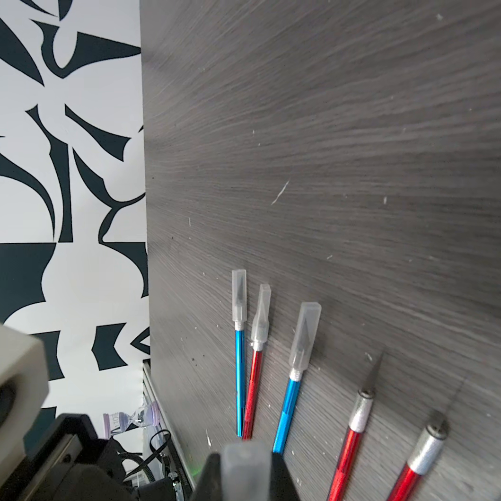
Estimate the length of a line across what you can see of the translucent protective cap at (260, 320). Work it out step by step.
True size ≈ 4.2 cm
Endpoints: (258, 344), (265, 284)
Size in pixels = √((265 - 258)² + (344 - 284)²) = 60 px
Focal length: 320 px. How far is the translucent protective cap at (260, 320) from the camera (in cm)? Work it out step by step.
Depth = focal length · true size / size in pixels = 320 · 4.2 / 60 = 22.4 cm
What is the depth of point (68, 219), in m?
0.58
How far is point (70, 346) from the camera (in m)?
0.64
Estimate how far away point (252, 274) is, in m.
0.26
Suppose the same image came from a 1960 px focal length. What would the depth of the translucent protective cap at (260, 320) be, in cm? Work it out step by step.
Depth = focal length · true size / size in pixels = 1960 · 4.2 / 60 = 137.2 cm
